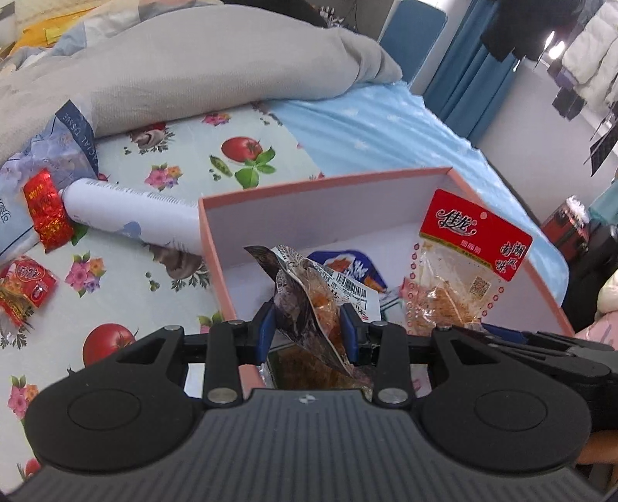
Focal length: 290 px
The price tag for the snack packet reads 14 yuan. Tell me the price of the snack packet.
The snack packet costs 14 yuan.
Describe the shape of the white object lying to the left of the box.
It is a long cylinder.
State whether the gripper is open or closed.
The gripper is open, with its black fingers apart and a packet between them.
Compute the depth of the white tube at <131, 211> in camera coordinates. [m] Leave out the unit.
0.271
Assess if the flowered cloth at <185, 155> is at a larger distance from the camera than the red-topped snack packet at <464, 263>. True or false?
True
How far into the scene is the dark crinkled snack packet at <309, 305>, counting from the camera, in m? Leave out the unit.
0.136
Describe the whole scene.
A black gripper is over an open box with a pink rim that holds several packaged items. The box sits on a white cloth printed with flowers and fruit, with more packets and a white tube to its left. Grey and light blue fabric lies behind it, and a blue curtain and hanging clothes are in the background.
